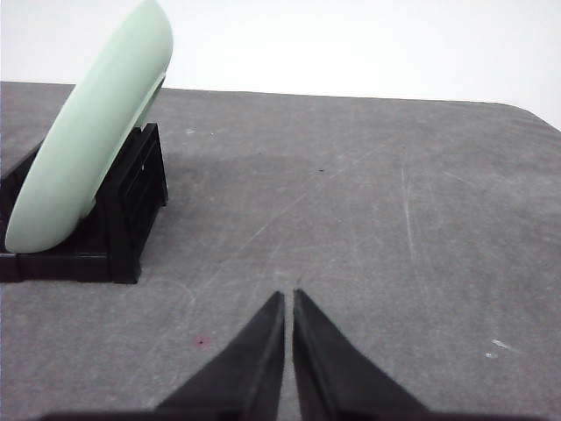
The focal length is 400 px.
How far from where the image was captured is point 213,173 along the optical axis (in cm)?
43.6

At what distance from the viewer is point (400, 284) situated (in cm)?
30.1

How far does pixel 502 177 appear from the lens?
18.05 inches

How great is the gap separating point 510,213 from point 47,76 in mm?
720

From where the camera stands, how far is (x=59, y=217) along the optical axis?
0.227 meters

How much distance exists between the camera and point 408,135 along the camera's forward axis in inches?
21.90

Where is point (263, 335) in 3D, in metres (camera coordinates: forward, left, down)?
(0.093, 0.006, 0.030)

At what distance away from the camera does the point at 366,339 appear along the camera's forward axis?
0.257 meters

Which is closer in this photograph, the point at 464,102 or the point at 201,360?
the point at 201,360

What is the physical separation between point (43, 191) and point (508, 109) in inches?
27.95

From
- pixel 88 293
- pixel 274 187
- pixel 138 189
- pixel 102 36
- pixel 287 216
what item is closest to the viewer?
pixel 88 293

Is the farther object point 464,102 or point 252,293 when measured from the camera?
point 464,102

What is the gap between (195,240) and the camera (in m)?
0.335

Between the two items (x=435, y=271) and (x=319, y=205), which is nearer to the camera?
(x=435, y=271)

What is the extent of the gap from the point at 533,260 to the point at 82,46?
695 mm

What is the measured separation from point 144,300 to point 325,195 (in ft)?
0.678

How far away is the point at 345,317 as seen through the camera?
272 millimetres

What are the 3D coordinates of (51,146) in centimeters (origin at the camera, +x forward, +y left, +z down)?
(19.7, 11.7, -3.1)

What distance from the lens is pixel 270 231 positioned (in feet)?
1.150

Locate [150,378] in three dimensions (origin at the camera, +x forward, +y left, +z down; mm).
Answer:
(227, 79, 96)

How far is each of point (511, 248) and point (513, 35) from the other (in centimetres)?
46.2

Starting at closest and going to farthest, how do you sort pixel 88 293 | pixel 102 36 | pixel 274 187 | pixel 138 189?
pixel 88 293 → pixel 138 189 → pixel 274 187 → pixel 102 36

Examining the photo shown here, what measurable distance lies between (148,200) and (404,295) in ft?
0.718
